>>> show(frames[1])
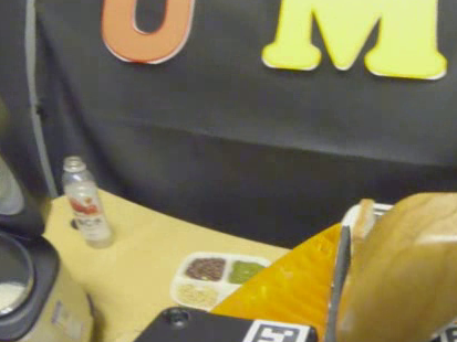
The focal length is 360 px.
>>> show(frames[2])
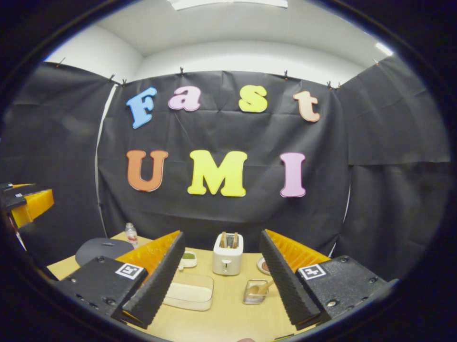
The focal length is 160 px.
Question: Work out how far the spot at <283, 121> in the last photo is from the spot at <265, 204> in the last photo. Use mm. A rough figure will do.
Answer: 617mm

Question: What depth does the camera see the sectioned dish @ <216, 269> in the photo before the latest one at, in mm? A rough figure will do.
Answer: 599mm

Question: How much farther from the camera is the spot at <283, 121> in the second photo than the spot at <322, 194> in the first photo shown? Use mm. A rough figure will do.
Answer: 223mm

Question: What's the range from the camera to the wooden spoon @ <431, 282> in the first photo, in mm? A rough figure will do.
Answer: 53mm

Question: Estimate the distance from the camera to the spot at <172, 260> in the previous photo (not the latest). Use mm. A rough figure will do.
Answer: 632mm

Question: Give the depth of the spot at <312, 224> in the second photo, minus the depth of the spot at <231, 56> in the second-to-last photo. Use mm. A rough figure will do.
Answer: 165mm

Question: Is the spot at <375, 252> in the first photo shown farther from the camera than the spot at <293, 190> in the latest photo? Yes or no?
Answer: no

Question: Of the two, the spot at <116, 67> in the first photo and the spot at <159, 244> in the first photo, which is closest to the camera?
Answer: the spot at <159, 244> in the first photo

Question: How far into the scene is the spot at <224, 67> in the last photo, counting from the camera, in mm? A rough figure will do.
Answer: 967mm

